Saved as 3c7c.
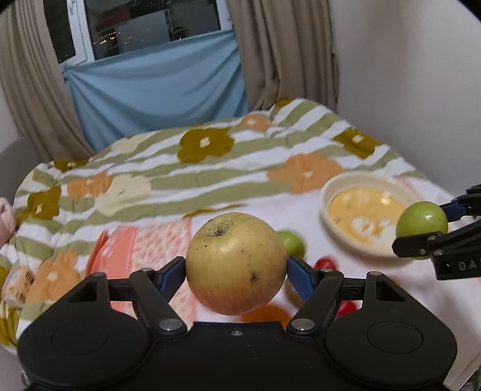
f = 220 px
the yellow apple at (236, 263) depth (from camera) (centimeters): 12
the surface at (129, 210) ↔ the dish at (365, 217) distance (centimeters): 73
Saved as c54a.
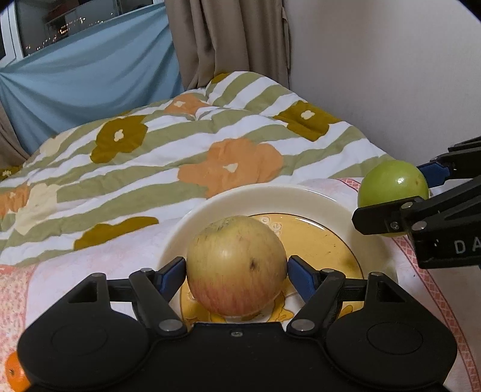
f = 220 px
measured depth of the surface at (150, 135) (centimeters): 67
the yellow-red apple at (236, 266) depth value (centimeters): 12
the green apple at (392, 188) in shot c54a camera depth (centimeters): 11
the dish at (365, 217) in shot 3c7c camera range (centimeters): 34
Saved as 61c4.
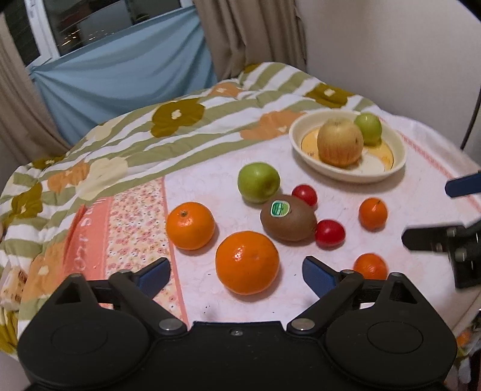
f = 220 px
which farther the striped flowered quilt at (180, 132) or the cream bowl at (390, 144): striped flowered quilt
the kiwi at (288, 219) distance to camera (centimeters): 23
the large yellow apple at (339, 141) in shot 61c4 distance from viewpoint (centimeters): 27
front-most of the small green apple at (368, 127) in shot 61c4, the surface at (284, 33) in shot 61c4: small green apple at (368, 127) in shot 61c4
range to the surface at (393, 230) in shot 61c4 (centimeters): 23
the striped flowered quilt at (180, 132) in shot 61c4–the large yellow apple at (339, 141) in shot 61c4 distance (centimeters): 71
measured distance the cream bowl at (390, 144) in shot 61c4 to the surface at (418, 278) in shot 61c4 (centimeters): 24
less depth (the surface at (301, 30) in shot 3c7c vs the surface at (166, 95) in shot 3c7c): surface at (301, 30) in shot 3c7c
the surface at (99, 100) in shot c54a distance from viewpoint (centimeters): 103
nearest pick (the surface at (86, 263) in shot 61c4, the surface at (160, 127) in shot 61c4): surface at (86, 263) in shot 61c4
